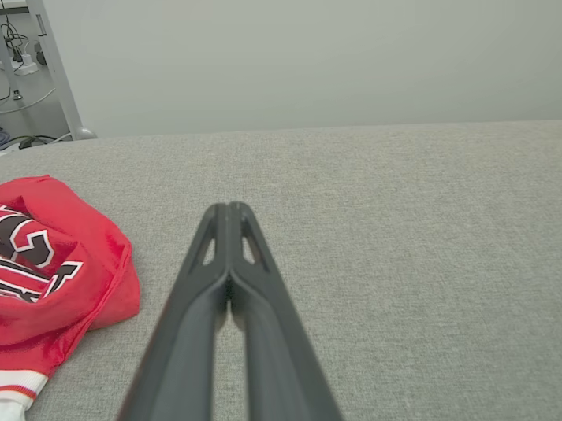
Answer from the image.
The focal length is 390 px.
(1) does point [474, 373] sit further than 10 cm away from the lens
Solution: Yes.
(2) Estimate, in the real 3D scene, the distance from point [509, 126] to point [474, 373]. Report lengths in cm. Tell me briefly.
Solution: About 34.5 cm apart.
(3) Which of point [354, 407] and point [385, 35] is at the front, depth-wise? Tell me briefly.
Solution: Looks like point [354, 407].
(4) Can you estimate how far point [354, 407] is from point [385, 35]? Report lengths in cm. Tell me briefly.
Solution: About 56.3 cm, straight-line.
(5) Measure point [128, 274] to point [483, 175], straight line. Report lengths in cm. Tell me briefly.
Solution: 32.4 cm or so.
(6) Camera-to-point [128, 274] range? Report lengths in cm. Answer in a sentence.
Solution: It's 25.1 cm away.
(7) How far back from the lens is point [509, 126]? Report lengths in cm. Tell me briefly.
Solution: Approximately 48.3 cm.
